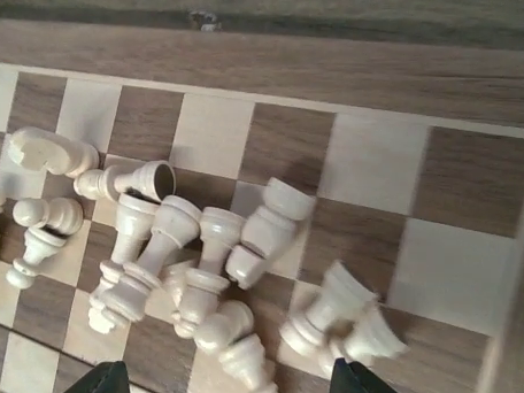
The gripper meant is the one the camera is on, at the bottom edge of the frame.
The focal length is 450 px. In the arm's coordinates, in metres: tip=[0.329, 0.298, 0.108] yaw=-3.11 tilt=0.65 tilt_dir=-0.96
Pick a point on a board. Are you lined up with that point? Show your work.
Board: pixel (429, 198)
Spot straight below the gripper: (293, 348)
Gap right in the image ≈ 0.043 m
Gap up in the image ≈ 0.049 m
Image right, in the arm's axes = (cos(yaw), sin(yaw)) = (cos(-3.11), sin(-3.11)) = (-1.000, -0.032)
Image up, in the arm's axes = (-sin(yaw), cos(yaw)) = (0.032, -1.000)
Move = gap right × image right + gap up × image up = 0.043 × (-1.000, -0.032) + 0.049 × (0.032, -1.000) = (-0.041, -0.050) m
Target = tip + move = (0.329, 0.298) + (-0.041, -0.050) = (0.288, 0.248) m
Distance to move = √((-0.041)² + (-0.050)²) = 0.065 m
Lined up (within 0.02 m)? 0.065 ≥ 0.02, so no
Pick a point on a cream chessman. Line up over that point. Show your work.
Cream chessman: pixel (156, 224)
Spot straight below the gripper: (293, 348)
Gap right in the image ≈ -0.047 m
Gap up in the image ≈ 0.041 m
Image right, in the arm's axes = (cos(yaw), sin(yaw)) = (cos(-3.11), sin(-3.11)) = (-1.000, -0.032)
Image up, in the arm's axes = (-sin(yaw), cos(yaw)) = (0.032, -1.000)
Move = gap right × image right + gap up × image up = -0.047 × (-1.000, -0.032) + 0.041 × (0.032, -1.000) = (0.048, -0.039) m
Target = tip + move = (0.329, 0.298) + (0.048, -0.039) = (0.377, 0.259) m
Distance to move = √(0.048² + (-0.039)²) = 0.062 m
Lined up before the move (within 0.02 m)? 0.062 ≥ 0.02, so no
